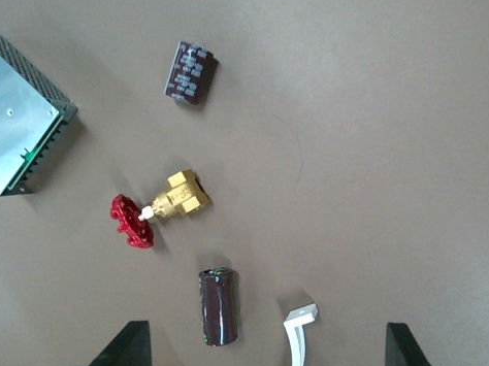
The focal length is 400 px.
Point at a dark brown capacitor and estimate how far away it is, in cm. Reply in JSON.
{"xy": [219, 304], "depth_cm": 33.9}
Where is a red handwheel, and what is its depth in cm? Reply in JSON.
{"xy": [131, 223], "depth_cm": 33.1}
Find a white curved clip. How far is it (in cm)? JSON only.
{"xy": [297, 357], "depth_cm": 33.1}
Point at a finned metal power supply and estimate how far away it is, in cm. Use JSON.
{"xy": [6, 117], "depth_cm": 34.2}
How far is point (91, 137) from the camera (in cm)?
37.3
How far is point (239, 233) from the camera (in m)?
0.357
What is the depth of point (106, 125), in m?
0.369
